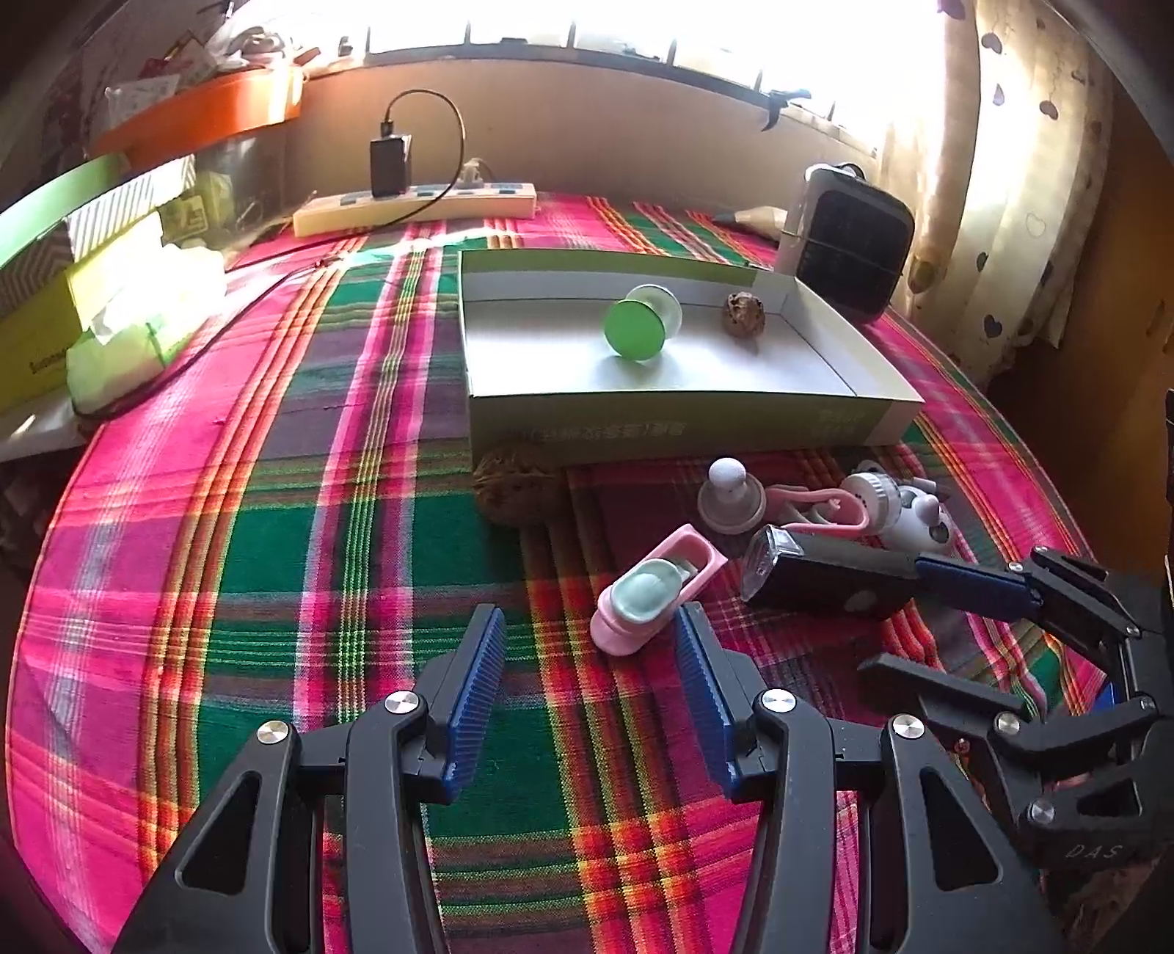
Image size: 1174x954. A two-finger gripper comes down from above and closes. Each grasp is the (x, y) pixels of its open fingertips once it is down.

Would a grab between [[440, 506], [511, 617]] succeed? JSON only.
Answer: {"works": false, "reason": "misses"}

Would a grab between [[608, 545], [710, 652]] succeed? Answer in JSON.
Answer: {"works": true}

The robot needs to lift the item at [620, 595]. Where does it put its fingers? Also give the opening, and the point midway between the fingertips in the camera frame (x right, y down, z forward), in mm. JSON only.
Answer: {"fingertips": [[607, 557], [698, 649]], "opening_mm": 41, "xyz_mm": [20, 32, 136]}

